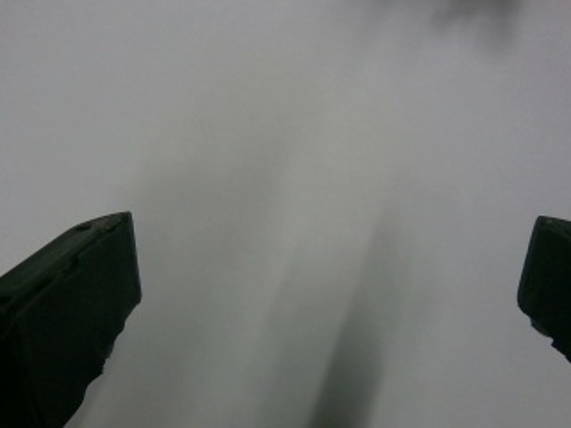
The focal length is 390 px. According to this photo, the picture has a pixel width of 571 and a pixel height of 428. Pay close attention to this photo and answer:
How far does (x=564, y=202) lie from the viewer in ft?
0.584

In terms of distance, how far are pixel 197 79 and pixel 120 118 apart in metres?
0.043

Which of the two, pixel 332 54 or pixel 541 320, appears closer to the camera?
pixel 541 320

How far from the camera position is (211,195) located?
174 millimetres

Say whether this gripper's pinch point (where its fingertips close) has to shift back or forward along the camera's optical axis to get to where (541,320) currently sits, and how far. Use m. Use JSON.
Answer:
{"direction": "back", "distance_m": 0.031}

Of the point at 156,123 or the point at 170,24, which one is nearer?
the point at 156,123

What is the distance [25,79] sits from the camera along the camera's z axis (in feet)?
0.645

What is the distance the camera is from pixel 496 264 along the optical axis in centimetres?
16.5

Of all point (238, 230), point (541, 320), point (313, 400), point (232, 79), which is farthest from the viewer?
point (232, 79)

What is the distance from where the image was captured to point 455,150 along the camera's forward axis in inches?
7.35

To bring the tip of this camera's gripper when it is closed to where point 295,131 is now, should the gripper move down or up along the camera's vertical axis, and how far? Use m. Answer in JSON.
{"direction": "up", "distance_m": 0.048}

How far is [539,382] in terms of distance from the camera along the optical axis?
0.486 ft

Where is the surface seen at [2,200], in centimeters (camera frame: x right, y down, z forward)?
(-12.4, -0.6, 17.1)

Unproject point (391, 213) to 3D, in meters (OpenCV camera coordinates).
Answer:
(0.048, 0.000, 0.173)

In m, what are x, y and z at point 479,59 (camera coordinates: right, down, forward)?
(0.106, -0.085, 0.209)

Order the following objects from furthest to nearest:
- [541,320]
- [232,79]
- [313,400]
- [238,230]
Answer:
[232,79]
[238,230]
[313,400]
[541,320]

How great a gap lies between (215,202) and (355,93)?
9.1 centimetres

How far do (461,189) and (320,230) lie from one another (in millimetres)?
70

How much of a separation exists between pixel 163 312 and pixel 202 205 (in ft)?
0.157

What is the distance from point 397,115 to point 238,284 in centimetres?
11.4

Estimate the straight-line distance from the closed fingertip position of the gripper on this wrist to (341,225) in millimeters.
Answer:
58

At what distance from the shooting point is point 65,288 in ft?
0.218

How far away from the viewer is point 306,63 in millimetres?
204

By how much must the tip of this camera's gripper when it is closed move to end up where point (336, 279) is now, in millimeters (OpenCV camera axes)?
(9, 20, 48)

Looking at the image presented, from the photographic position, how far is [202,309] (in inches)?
6.09

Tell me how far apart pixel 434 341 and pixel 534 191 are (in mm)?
89

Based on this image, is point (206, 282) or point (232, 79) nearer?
point (206, 282)
